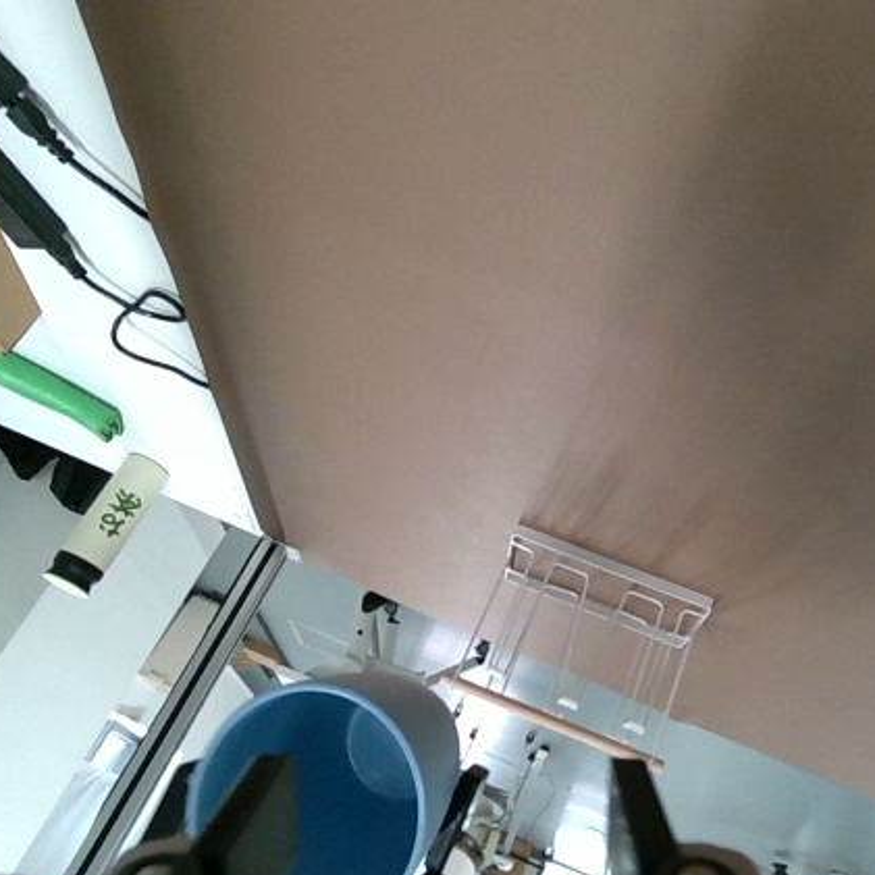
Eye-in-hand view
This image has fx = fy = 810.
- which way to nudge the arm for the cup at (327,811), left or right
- left
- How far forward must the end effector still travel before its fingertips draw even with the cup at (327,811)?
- ~5.0 in
